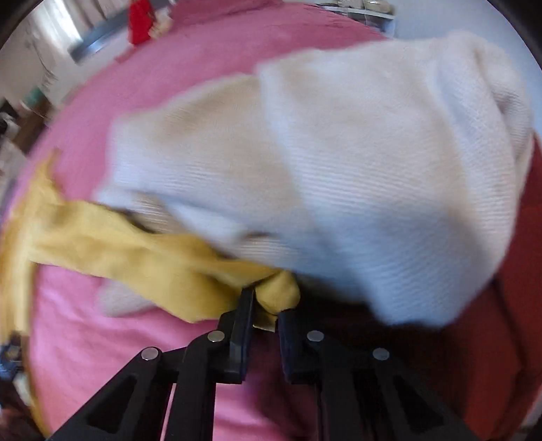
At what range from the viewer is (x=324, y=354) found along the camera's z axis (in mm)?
66

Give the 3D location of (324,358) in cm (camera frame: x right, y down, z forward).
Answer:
(2.0, 4.8, 6.4)

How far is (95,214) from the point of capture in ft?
0.447

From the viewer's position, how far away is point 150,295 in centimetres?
11.5

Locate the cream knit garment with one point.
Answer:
(357,175)

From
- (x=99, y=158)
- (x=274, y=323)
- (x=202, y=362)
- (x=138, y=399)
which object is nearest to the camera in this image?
(x=138, y=399)

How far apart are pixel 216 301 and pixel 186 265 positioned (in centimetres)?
2.5

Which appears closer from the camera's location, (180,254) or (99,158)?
(180,254)

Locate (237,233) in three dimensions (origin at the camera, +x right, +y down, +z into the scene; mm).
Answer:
(-17, 7, 108)

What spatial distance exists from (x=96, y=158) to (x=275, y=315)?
278 mm

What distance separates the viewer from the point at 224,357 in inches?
2.71

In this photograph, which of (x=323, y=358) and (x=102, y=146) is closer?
(x=323, y=358)

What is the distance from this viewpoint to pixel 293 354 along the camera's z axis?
0.228 feet

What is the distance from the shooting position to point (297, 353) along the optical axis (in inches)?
2.76

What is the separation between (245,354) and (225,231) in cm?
6.2

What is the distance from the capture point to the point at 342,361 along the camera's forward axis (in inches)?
2.41

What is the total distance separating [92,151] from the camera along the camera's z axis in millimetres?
210

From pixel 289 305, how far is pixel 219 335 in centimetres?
3.7
